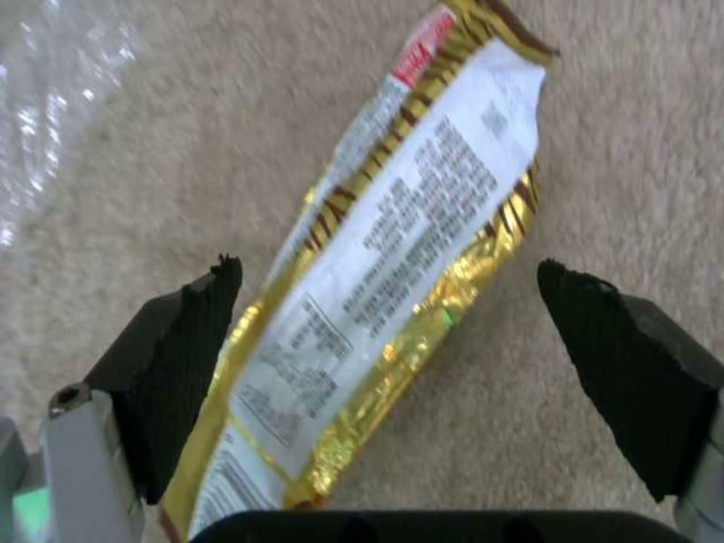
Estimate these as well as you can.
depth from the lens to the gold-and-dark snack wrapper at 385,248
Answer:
12.1 cm
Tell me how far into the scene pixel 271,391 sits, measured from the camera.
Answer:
11.7 cm
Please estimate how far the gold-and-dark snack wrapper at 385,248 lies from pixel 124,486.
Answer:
8.2 cm
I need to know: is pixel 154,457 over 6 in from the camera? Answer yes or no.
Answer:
no
